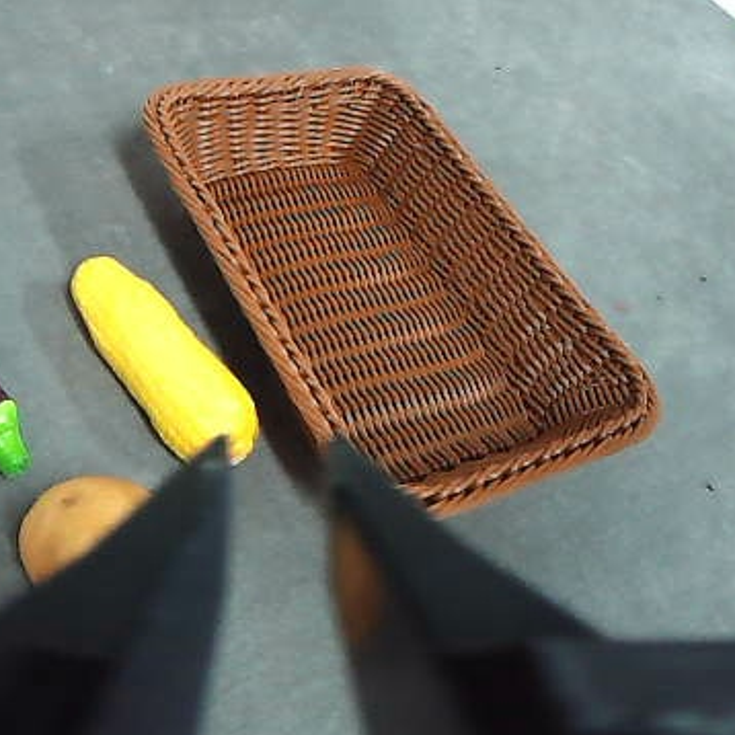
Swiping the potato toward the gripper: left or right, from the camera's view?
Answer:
Right.
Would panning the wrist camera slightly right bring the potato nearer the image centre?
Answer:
No.
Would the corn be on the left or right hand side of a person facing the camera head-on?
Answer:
Right.
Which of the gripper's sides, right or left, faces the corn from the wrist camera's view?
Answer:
Left.
